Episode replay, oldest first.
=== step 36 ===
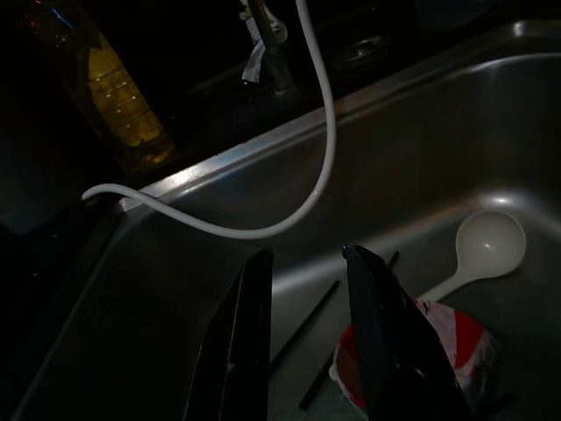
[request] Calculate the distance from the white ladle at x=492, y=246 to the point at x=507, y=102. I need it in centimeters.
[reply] about 15.3cm
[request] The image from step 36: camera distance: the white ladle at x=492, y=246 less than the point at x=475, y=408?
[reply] no
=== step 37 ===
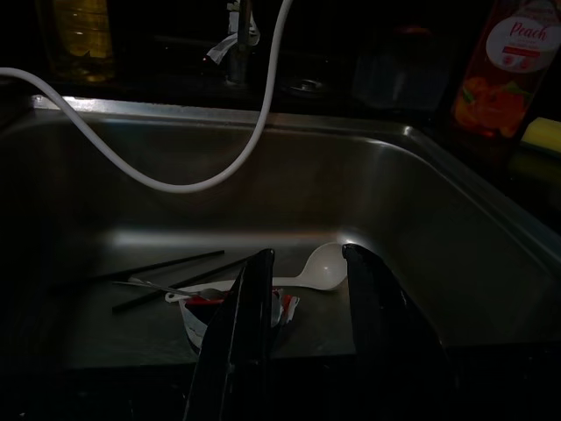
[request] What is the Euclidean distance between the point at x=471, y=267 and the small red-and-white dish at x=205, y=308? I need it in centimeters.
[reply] about 28.8cm
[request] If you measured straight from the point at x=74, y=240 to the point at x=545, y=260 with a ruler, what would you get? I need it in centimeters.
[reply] about 53.2cm
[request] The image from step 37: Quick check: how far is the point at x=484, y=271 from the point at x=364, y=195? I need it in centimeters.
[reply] about 20.6cm
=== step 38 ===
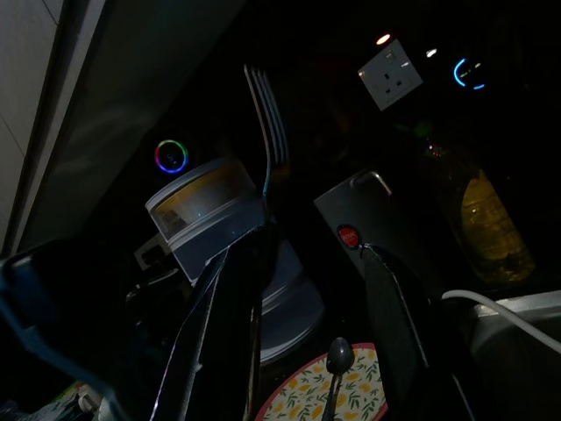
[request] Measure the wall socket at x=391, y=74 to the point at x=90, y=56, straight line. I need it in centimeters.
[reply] about 45.6cm
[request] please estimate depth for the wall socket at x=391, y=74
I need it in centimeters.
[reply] about 57.4cm
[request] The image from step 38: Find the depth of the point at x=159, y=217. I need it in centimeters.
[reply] about 72.7cm
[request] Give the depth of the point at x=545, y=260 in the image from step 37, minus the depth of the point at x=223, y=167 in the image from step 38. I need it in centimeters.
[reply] -40.6cm
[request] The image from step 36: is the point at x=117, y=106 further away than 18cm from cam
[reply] yes
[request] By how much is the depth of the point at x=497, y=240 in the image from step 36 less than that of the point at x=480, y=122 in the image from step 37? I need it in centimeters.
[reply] 8.8cm
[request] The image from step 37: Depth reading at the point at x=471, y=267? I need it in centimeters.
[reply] about 37.9cm
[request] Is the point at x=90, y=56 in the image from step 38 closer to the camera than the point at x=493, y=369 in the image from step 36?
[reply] no
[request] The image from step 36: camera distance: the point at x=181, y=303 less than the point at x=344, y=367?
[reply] no
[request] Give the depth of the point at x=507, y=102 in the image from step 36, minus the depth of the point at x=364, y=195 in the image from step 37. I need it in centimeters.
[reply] -16.2cm
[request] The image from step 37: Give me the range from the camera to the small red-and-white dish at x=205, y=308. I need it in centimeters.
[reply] about 37.5cm
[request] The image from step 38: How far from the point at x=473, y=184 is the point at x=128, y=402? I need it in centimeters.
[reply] about 48.7cm
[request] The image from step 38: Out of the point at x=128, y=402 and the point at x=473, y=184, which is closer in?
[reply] the point at x=128, y=402
